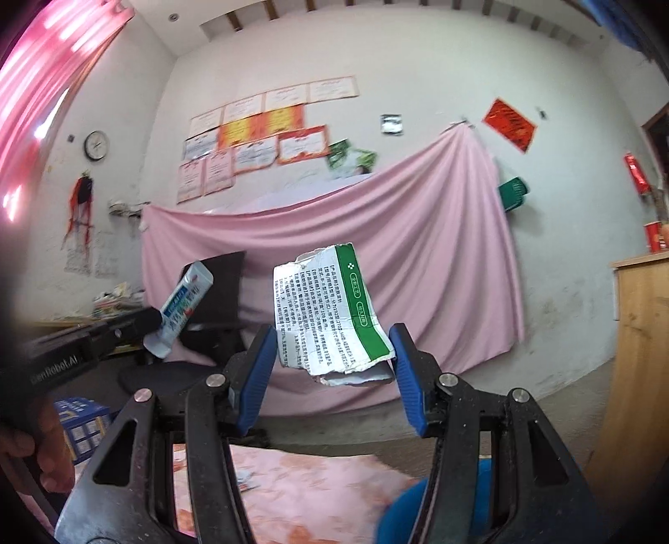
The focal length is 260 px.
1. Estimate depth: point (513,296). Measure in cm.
93.9 cm.
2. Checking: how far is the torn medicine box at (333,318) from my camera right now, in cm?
12.1 cm.
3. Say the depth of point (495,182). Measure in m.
1.003 m.
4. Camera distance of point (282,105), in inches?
50.8 in.
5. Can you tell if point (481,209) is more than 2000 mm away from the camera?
No.
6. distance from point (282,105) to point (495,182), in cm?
124.1 cm.
